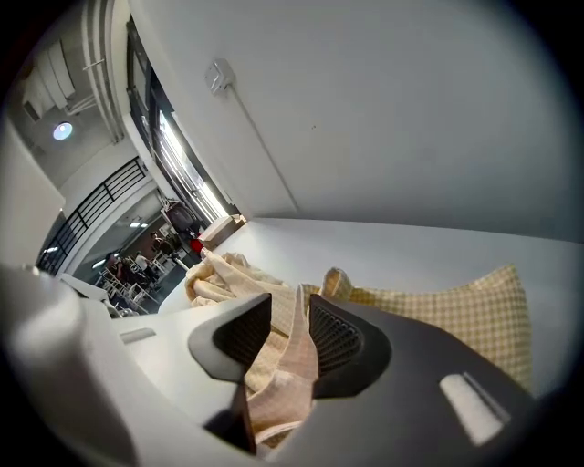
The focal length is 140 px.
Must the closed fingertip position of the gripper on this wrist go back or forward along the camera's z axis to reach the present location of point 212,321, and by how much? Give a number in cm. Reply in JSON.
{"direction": "back", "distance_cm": 5.4}

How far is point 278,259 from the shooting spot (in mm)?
303

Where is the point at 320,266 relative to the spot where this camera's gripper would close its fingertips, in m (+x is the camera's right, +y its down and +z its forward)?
(0.057, 0.012, 0.122)

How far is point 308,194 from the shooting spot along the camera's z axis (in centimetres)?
39.5

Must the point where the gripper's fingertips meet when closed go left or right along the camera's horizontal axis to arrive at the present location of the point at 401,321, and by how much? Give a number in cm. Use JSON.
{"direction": "right", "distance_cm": 6.2}

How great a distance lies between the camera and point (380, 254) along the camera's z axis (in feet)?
0.614

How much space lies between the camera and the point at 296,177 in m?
0.381

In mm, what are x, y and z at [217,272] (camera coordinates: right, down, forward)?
(-188, 111, 318)

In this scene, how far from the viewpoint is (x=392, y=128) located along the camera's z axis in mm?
173

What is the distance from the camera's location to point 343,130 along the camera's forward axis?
228 mm

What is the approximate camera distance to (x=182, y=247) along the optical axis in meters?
3.380

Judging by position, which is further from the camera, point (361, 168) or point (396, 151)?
point (361, 168)

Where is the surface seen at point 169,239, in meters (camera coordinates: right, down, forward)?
(-3.608, 0.313, 3.280)

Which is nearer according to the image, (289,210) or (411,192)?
(411,192)

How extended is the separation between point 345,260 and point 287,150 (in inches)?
11.90

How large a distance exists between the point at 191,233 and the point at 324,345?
344.2 cm

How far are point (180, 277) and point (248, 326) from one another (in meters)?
4.028

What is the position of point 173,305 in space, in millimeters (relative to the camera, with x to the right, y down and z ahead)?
(-408, 264, 354)

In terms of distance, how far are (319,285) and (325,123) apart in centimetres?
30.5

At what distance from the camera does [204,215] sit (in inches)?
100.48

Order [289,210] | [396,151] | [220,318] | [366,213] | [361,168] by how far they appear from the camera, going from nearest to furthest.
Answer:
[220,318], [396,151], [361,168], [366,213], [289,210]

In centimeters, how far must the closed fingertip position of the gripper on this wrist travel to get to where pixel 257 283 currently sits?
13.7

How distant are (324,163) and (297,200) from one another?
0.158 m

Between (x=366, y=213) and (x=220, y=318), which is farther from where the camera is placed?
(x=366, y=213)

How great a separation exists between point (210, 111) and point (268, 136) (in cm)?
29.4

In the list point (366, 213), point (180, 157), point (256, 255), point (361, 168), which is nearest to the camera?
point (361, 168)

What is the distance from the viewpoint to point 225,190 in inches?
25.01
